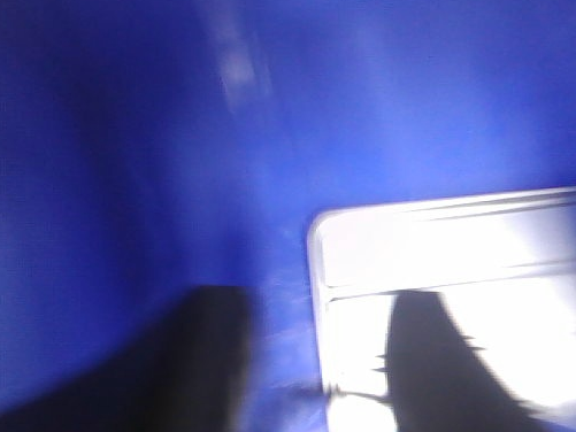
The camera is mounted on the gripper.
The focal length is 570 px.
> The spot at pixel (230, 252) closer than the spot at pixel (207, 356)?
nope
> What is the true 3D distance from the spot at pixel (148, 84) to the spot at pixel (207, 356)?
about 0.284 m
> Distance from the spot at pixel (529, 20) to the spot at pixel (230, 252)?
about 0.241 m
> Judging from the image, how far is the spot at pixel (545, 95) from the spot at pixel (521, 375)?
about 0.173 m
